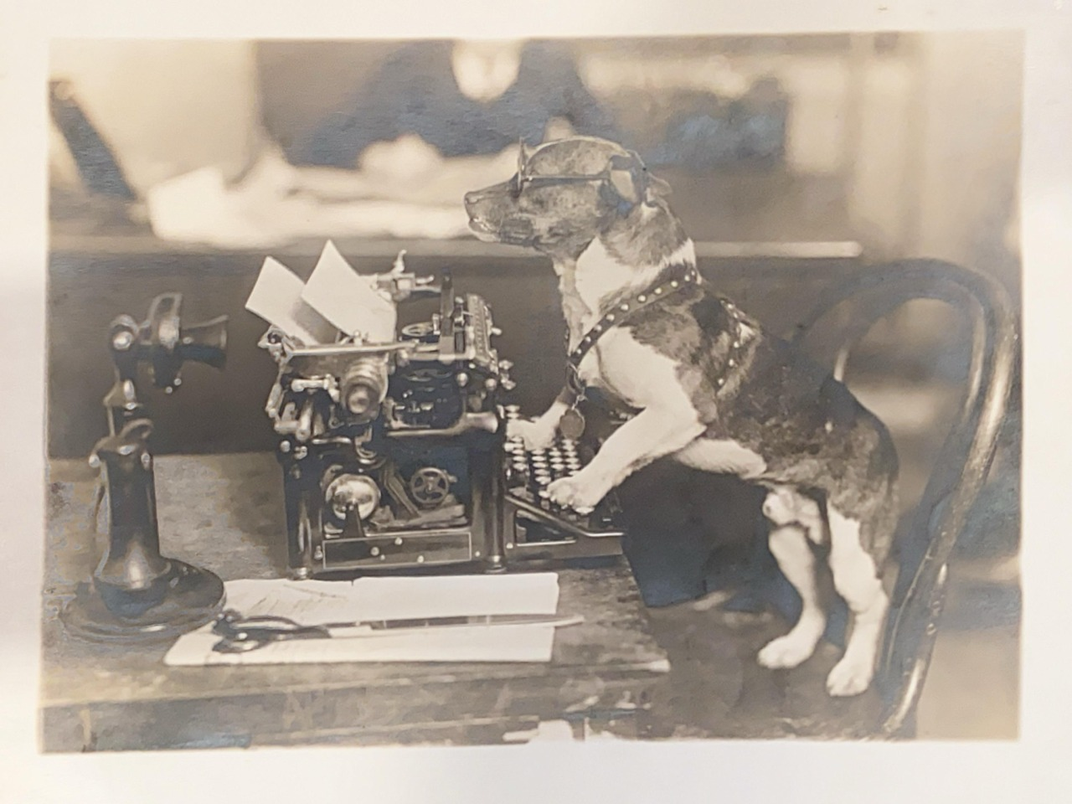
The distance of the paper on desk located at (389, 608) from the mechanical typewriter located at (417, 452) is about 12.0 cm.
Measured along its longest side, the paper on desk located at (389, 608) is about 28.5 cm.
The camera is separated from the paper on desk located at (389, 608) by 108.3 cm.
